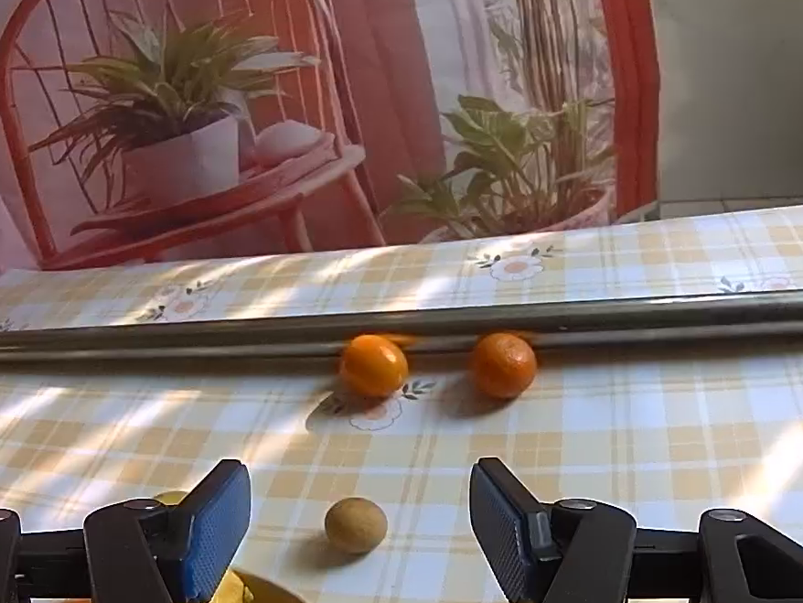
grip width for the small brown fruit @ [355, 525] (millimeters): 29
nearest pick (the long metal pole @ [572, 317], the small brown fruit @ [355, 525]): small brown fruit
